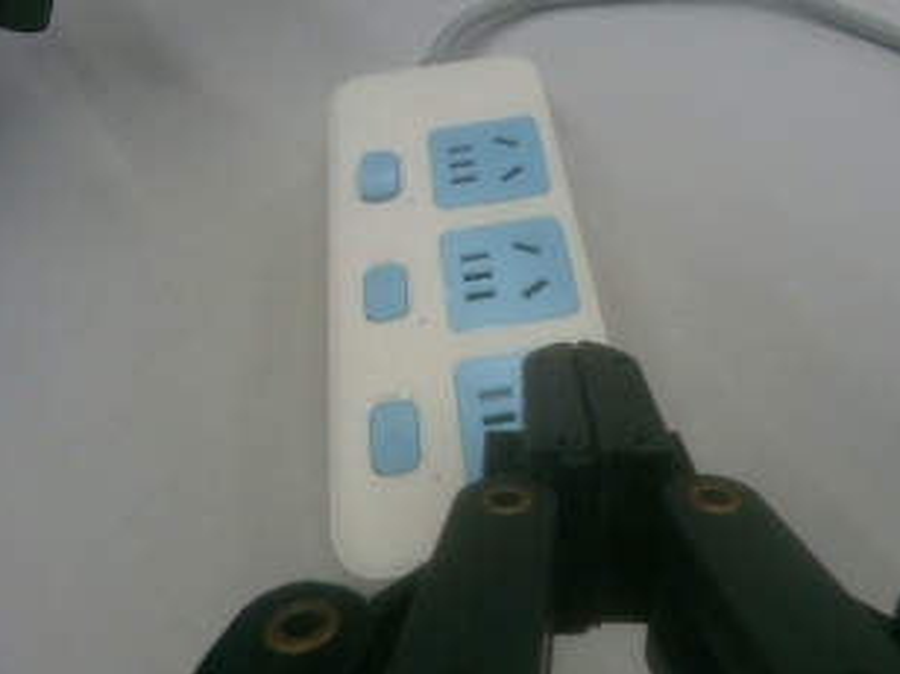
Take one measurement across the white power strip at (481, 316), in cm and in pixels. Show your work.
Real size ≈ 7.1 cm
Edge pixels: (329, 319), (598, 315)
Size in the image = sqrt((598 - 329)^2 + (319 - 315)^2) = 269 px
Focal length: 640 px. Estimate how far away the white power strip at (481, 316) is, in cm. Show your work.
Distance = focal length * real size / size in the image = 640 * 7.1 / 269 = 16.9 cm
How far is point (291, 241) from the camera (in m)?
0.218
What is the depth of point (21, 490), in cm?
18.1
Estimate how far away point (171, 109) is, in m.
0.252
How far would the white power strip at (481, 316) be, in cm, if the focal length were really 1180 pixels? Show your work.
Distance = focal length * real size / size in the image = 1180 * 7.1 / 269 = 31.1 cm
